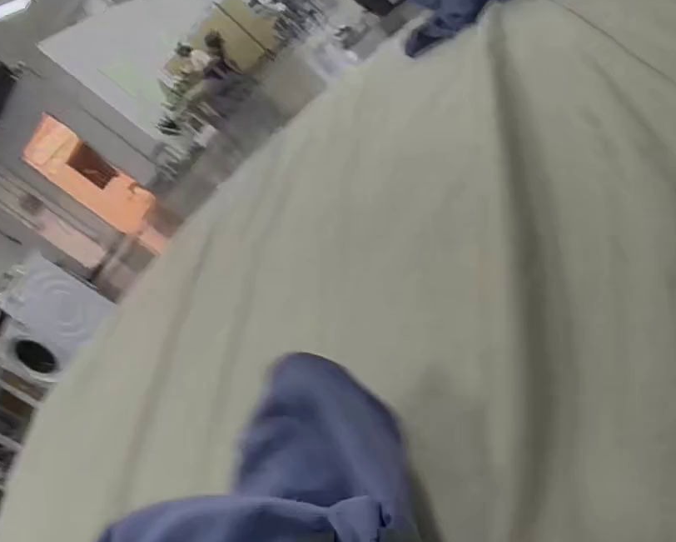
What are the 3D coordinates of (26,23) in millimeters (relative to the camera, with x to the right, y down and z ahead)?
(-4735, -3988, 5733)

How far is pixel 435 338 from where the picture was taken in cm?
21.3

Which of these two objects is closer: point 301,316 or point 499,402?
point 499,402

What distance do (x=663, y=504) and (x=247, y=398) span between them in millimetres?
258

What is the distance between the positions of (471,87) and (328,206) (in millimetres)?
153

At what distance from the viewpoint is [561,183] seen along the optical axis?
0.213m

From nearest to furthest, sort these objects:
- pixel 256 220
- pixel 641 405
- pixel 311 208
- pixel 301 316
pixel 641 405
pixel 301 316
pixel 311 208
pixel 256 220

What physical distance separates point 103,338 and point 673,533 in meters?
0.972

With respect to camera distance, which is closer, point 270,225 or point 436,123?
point 436,123

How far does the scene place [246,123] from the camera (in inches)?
193.67

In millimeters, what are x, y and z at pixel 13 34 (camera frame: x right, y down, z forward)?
(-4895, -3806, 5663)

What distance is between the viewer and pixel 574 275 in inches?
6.94

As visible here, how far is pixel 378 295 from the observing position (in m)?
0.268

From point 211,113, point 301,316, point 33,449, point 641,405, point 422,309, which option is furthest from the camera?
point 211,113

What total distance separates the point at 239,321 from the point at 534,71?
30.1 centimetres

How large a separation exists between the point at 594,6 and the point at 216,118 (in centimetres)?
666.8

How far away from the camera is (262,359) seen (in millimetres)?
323

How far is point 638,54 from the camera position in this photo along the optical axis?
22.6cm

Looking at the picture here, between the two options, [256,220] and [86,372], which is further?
[86,372]

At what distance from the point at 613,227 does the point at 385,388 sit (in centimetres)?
12.6

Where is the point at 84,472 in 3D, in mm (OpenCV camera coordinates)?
(-324, 242, 505)

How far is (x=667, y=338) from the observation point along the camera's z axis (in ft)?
0.429

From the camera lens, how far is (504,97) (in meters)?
0.303
